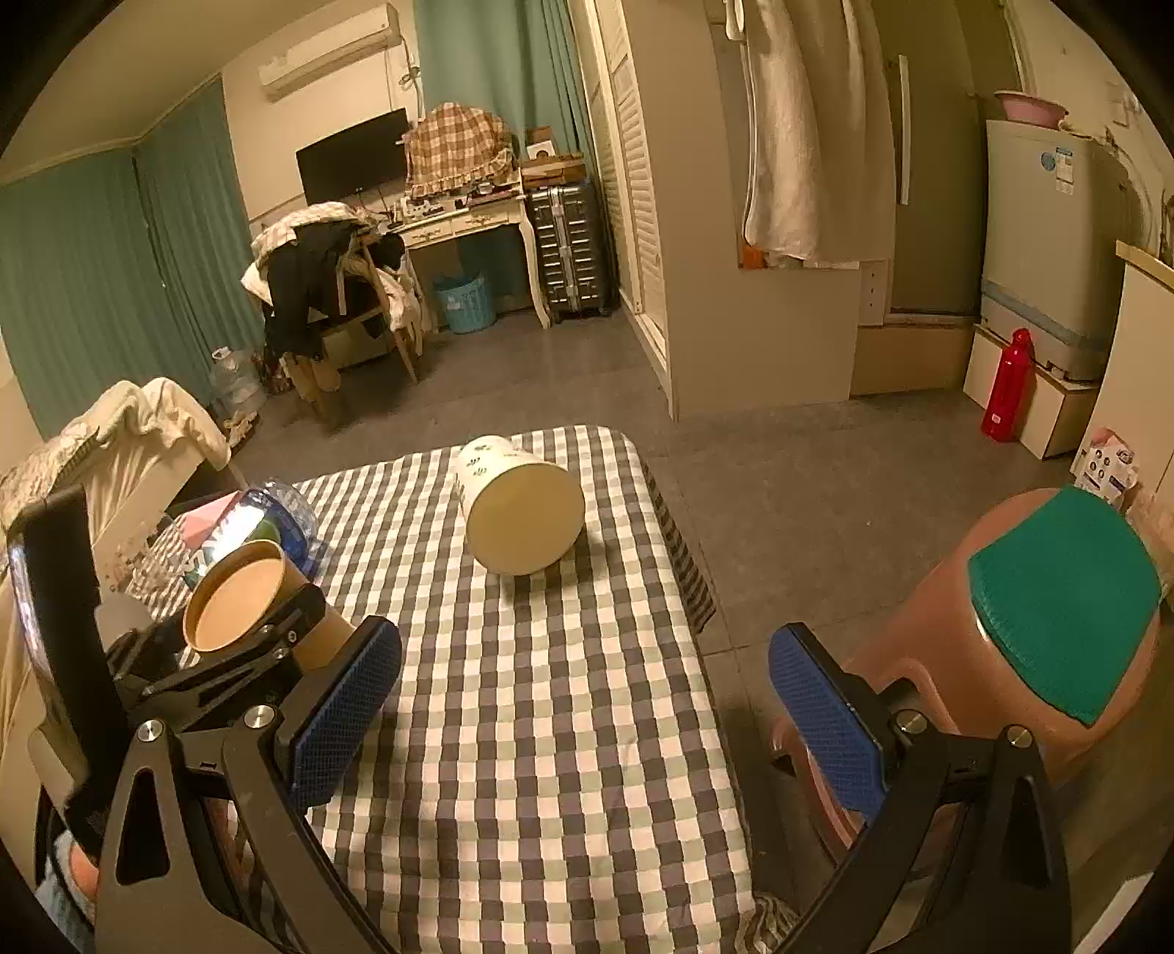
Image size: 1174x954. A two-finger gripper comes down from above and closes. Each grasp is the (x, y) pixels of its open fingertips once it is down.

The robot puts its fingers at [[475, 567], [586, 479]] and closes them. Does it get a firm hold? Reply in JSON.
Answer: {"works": false, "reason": "slips"}

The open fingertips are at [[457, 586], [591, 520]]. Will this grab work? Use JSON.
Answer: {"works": false, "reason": "misses"}

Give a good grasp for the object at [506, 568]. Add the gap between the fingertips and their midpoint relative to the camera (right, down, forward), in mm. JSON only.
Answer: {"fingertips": [[437, 528], [545, 458]], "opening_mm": 84, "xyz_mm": [-57, -1, 274]}

